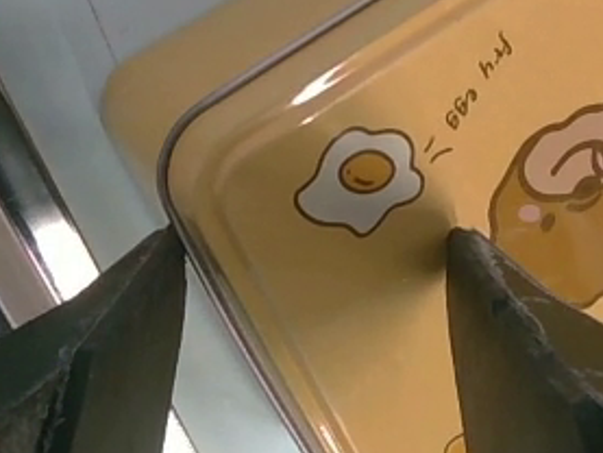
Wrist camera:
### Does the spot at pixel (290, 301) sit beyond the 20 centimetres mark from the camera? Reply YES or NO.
NO

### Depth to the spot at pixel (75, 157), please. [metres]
roughly 0.17 metres

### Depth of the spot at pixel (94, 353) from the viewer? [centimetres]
roughly 10 centimetres

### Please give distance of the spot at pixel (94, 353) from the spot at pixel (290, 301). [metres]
roughly 0.05 metres

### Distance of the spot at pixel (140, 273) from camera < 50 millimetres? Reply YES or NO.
NO

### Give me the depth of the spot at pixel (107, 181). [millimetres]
roughly 173 millimetres

